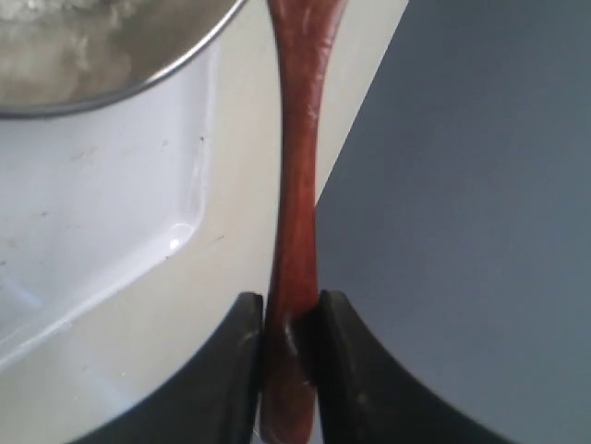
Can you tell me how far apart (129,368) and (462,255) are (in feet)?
1.66

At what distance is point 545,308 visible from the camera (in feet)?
2.19

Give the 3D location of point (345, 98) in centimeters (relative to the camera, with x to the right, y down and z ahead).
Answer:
(4.8, -9.8, 42.5)

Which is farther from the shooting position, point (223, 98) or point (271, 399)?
point (223, 98)

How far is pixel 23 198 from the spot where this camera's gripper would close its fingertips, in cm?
15.1

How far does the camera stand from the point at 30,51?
0.408ft

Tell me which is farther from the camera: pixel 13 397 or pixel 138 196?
pixel 13 397

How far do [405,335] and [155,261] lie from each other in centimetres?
60.4

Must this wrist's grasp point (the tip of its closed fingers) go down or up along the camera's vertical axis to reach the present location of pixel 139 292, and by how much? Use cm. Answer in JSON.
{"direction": "down", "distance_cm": 3.6}

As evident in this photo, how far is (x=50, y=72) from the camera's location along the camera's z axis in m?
0.12

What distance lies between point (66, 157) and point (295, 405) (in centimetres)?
16.2

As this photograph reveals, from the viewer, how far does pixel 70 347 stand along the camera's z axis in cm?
31.6

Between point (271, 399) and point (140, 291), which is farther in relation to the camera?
point (140, 291)

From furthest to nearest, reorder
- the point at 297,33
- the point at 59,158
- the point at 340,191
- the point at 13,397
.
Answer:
the point at 340,191
the point at 13,397
the point at 59,158
the point at 297,33

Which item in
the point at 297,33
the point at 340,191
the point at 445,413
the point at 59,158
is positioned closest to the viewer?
the point at 445,413

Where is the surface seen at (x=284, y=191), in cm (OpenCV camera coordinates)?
(-0.2, -0.3, 10.3)

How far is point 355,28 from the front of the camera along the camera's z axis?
1.168ft

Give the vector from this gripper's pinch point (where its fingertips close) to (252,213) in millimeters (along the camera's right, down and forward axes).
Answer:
(-38, -23, 300)

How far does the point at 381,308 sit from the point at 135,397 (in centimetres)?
46.9

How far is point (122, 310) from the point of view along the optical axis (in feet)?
1.12

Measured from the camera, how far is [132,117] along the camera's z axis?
0.23 m

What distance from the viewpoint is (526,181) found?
2.060 ft

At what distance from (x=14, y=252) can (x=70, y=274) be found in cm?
4.8

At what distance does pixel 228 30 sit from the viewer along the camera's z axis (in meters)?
0.25

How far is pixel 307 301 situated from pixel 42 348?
0.26m

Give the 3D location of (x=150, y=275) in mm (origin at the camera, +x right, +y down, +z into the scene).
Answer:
(-108, 54, 342)

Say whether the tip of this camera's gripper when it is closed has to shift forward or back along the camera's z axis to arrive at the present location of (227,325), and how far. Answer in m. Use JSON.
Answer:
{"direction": "back", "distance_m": 0.024}
